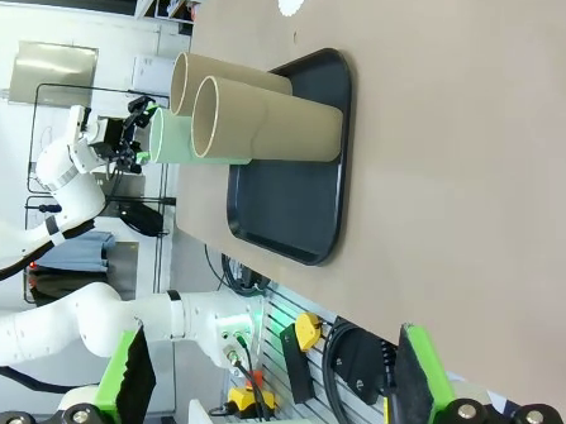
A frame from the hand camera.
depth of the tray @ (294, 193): 61.6 centimetres
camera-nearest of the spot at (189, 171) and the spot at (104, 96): the spot at (189, 171)
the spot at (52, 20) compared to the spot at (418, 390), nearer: the spot at (418, 390)
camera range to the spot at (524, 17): 30.1 centimetres
